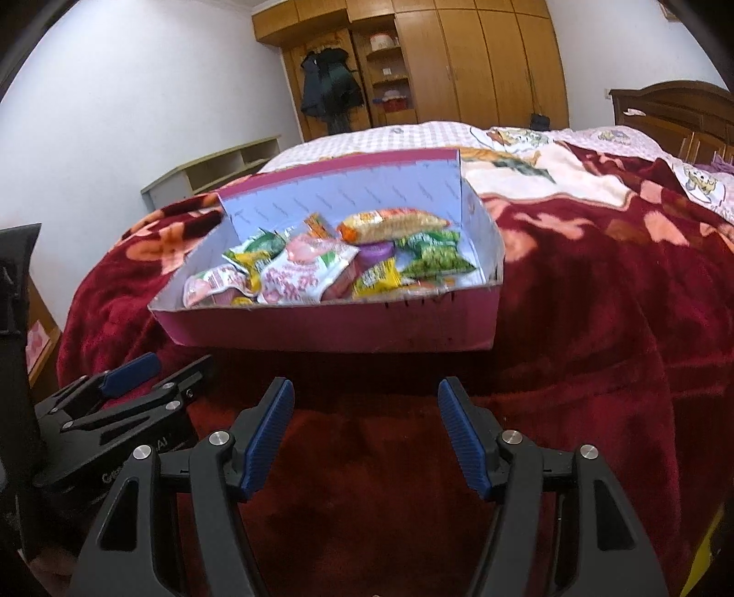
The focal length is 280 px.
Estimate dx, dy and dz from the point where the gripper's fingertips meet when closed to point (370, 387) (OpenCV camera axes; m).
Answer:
(0.001, 0.013, 0.043)

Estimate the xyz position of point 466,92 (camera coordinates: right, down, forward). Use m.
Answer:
(0.931, -2.030, 1.946)

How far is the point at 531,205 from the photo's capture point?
12.34 inches

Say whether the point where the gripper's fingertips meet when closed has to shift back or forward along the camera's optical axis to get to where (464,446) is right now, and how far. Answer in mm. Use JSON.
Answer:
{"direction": "back", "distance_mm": 51}

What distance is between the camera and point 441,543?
0.09 meters

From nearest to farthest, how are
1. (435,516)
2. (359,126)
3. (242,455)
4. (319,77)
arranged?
(242,455) → (435,516) → (319,77) → (359,126)

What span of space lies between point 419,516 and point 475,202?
0.23 meters

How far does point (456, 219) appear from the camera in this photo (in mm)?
271

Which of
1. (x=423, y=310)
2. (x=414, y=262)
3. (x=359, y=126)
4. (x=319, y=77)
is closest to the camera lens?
(x=423, y=310)

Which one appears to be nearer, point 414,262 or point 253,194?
point 414,262

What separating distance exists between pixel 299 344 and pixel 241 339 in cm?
4.7

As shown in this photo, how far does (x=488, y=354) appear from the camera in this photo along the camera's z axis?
16.5 centimetres

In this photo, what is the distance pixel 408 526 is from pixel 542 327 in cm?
14.5

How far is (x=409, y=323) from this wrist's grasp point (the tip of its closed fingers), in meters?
0.04

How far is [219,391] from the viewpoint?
7.53 inches

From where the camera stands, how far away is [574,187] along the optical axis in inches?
14.47

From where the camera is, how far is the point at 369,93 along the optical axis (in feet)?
8.16

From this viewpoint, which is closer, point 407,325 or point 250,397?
point 407,325

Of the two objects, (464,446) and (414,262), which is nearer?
(464,446)

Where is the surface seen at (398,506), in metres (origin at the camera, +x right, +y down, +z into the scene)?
(0.015, 0.096, 0.113)

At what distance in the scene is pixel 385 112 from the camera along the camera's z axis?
250.4 centimetres

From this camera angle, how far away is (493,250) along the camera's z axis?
0.18 meters

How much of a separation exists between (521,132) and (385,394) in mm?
1019

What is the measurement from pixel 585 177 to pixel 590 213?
0.23m

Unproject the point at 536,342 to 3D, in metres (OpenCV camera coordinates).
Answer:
(0.109, 0.022, 0.158)

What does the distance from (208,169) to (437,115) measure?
6.817 feet

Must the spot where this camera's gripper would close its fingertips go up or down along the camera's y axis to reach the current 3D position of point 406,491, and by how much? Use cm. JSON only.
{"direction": "down", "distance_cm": 5.4}
